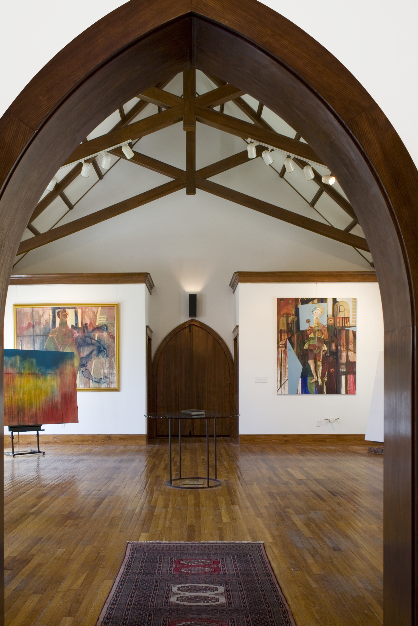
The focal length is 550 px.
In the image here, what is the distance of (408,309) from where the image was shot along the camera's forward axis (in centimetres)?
221

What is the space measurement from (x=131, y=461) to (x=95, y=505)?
296 centimetres

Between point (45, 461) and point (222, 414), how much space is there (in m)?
3.22

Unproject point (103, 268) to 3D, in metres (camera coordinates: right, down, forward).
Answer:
(-2.27, -0.95, 11.92)

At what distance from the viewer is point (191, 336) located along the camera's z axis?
12.0 m

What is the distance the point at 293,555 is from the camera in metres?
3.89

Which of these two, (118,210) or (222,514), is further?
(118,210)

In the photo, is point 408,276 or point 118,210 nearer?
point 408,276

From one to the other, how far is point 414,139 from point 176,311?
391 inches

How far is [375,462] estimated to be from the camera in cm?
827

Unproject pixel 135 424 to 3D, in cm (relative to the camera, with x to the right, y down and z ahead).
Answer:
(-139, 210, 1033)

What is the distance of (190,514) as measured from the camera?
5.07 metres

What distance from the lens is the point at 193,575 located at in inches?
137

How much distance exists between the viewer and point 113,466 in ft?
25.8

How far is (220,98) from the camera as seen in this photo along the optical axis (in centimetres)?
891

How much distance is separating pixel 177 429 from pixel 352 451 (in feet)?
12.6

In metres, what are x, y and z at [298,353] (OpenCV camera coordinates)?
(1.66, 0.75, 10.37)

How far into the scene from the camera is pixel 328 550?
13.2ft

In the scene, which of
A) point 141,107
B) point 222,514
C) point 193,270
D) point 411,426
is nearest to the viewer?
point 411,426

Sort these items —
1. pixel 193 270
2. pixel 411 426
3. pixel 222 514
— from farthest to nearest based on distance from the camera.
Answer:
1. pixel 193 270
2. pixel 222 514
3. pixel 411 426

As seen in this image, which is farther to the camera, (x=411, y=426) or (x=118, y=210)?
(x=118, y=210)

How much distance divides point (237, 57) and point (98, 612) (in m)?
2.88

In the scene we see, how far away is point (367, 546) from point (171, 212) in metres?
9.16
